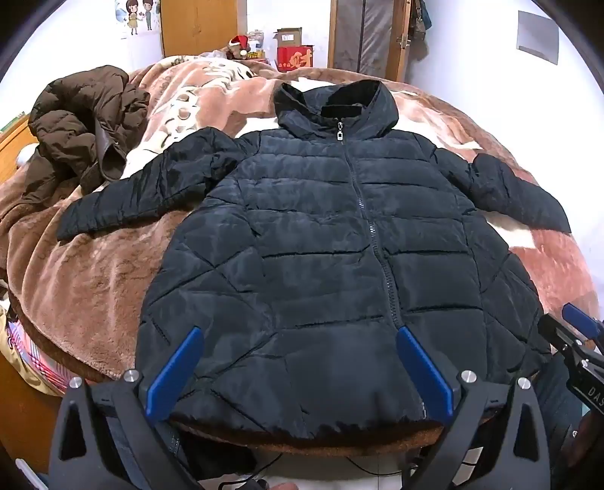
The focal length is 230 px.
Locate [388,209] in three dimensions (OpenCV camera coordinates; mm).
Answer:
(129, -70, 309)

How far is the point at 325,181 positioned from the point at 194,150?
243mm

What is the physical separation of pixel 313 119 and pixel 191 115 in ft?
1.226

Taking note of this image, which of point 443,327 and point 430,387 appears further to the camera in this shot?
point 443,327

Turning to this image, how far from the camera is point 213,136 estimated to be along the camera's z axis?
36.8 cm

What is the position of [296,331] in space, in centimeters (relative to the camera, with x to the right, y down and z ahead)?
(-0.1, 6.7, 20.5)

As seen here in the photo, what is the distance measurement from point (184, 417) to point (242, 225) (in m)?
0.221

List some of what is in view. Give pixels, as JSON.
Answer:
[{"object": "bed blanket", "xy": [98, 286]}]

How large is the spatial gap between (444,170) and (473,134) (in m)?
0.454

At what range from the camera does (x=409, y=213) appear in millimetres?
301

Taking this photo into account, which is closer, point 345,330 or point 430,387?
point 430,387

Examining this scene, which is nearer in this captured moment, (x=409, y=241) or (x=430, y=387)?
(x=430, y=387)

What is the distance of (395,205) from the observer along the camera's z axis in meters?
0.313

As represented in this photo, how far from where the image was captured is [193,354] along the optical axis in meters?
0.096

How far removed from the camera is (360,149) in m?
0.406

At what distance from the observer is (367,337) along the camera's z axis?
0.190 meters

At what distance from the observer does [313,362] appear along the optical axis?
0.580ft

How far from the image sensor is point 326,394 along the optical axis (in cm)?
15.4
